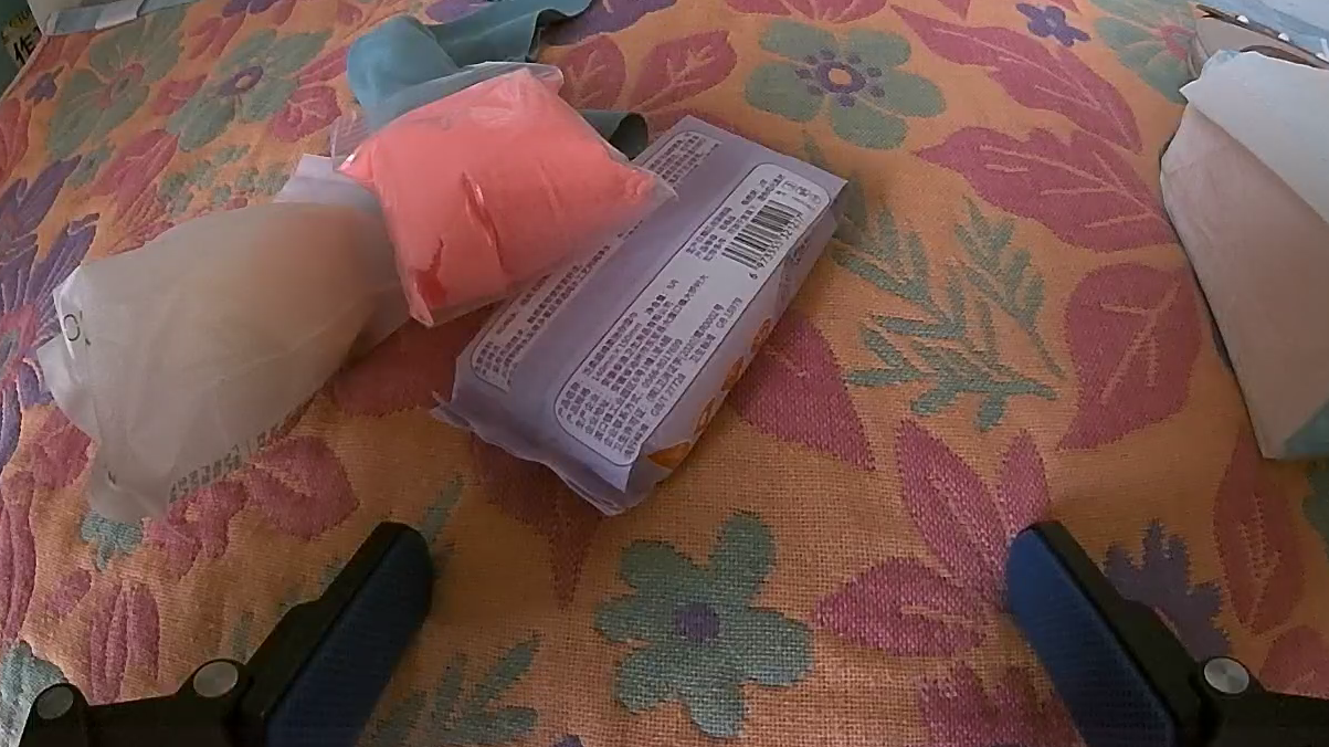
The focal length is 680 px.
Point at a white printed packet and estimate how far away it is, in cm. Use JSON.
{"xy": [600, 371], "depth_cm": 10.9}
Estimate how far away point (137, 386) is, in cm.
7.8
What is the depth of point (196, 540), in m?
0.107
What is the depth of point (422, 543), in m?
0.104
